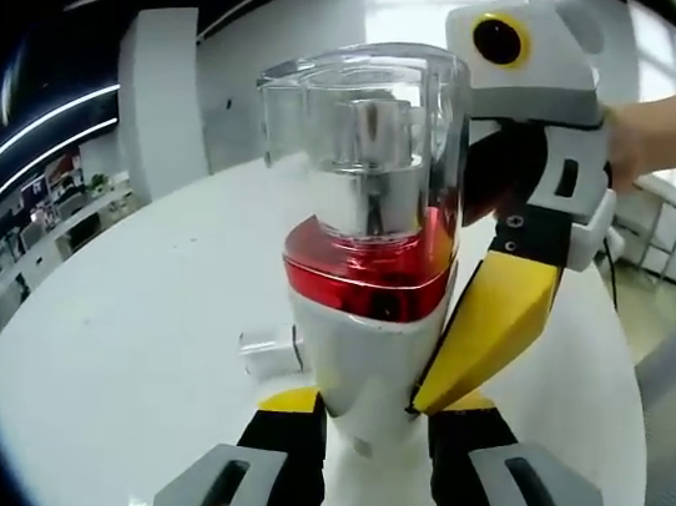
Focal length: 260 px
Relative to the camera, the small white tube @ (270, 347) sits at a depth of 0.16 metres.
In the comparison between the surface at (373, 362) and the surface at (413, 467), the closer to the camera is the surface at (373, 362).
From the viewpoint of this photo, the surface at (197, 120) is 2.17 metres away.
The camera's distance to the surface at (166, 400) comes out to 0.15 metres.
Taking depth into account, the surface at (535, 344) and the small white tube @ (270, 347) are 0.20 metres apart.
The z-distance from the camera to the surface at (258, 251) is 0.34 metres.
